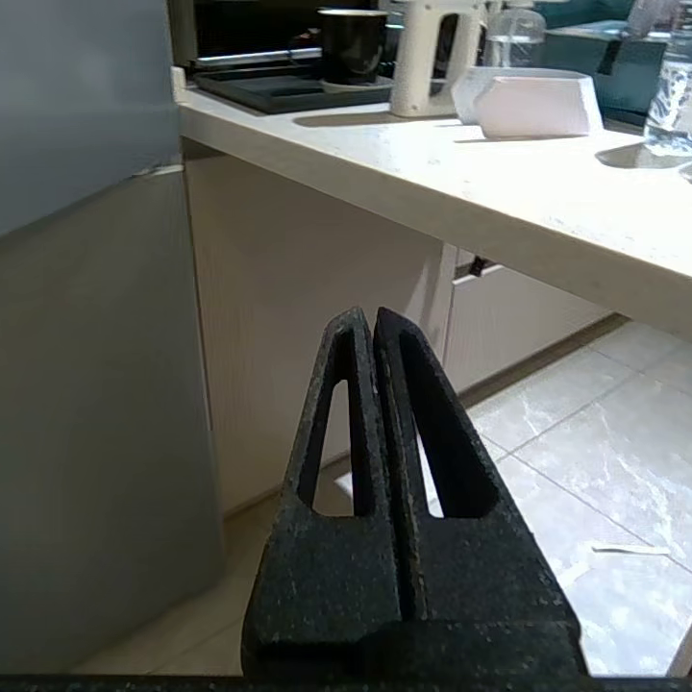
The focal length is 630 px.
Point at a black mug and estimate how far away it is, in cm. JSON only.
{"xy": [352, 54], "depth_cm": 82.4}
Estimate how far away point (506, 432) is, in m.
1.576
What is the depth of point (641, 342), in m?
1.932
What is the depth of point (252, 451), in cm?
119.8
